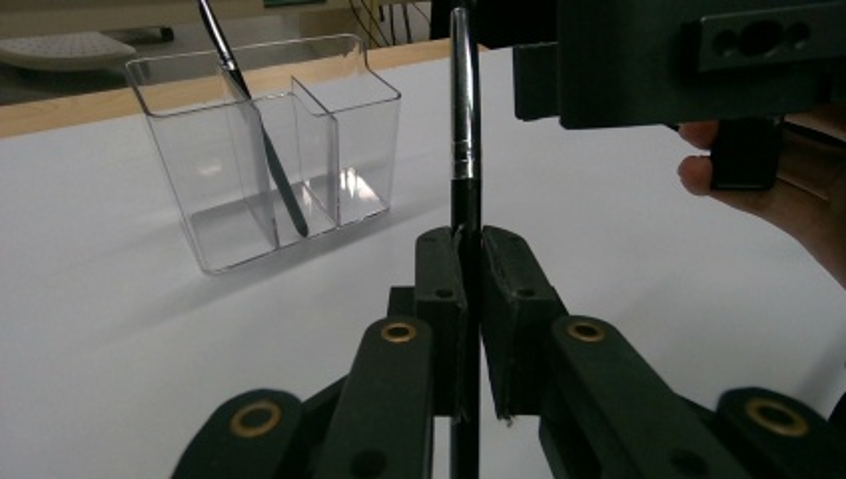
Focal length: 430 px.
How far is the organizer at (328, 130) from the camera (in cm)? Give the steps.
Actual size ≈ 12.9 cm
Opposite edges: (167, 170), (389, 87)
Size in the image = √((389 − 167)² + (170 − 87)²) = 237 px
Depth = focal length × actual size ÷ size in the image = 430 × 12.9 ÷ 237 = 23.4 cm
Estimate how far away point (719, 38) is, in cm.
6.8
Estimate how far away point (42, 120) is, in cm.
36.3
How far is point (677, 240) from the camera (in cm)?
32.0
